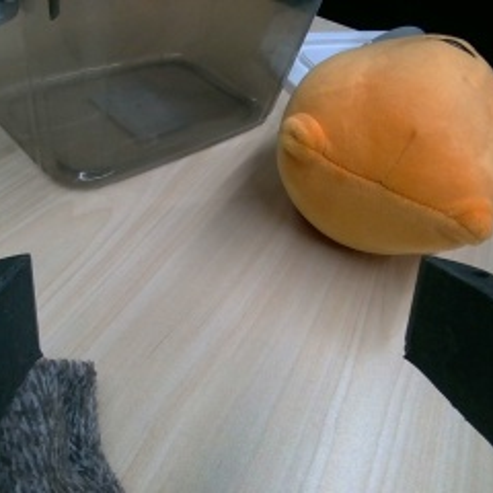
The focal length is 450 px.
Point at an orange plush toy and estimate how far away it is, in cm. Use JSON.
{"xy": [399, 146], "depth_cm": 20.4}
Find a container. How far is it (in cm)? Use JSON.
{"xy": [124, 81], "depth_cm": 23.0}
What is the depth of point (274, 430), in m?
0.19
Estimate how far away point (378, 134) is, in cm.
20.6
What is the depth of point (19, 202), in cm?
25.7
